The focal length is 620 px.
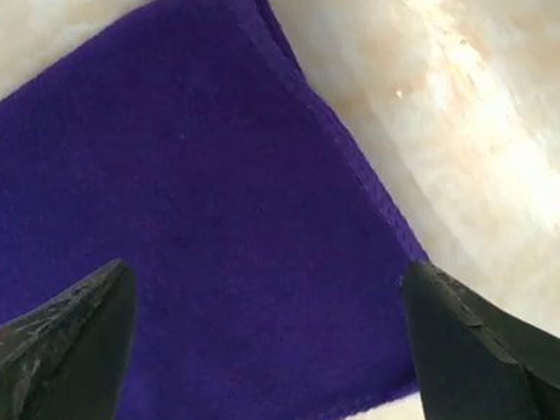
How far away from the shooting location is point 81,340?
10.8 centimetres

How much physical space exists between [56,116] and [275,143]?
0.070 m

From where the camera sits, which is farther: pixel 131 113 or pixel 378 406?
pixel 378 406

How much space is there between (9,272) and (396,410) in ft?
0.476

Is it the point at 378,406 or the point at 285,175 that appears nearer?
the point at 285,175

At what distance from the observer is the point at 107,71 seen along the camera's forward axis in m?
0.188

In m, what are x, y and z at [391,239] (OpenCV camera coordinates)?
(0.036, 0.009, 0.199)

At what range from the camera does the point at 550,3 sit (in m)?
0.174

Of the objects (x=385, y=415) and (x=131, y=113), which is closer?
(x=131, y=113)

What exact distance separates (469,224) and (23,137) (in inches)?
5.74

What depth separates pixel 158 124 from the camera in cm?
19.2

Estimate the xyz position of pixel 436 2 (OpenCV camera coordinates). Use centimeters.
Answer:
(4.6, -6.1, 17.6)

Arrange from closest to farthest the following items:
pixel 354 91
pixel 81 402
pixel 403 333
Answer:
pixel 81 402 < pixel 354 91 < pixel 403 333

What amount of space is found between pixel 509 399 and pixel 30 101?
167mm

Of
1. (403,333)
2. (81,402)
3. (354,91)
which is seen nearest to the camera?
(81,402)

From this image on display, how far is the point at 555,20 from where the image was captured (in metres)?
0.175

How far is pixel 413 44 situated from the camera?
7.12 inches

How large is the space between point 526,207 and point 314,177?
0.068m

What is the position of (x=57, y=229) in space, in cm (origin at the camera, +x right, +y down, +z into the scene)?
(-7.4, 0.7, 20.6)

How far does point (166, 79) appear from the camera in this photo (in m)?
0.187

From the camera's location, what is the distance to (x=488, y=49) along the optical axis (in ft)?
0.589

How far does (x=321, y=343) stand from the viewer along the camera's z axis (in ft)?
0.697

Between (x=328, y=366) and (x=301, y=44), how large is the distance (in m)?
0.109
